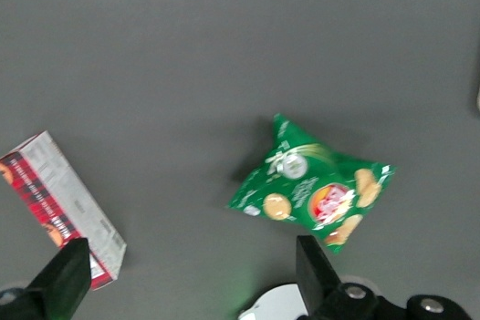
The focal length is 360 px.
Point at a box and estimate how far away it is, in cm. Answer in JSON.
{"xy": [58, 209], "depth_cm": 50.3}
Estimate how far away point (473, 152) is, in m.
0.571
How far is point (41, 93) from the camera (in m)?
0.527
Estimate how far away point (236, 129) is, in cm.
55.1
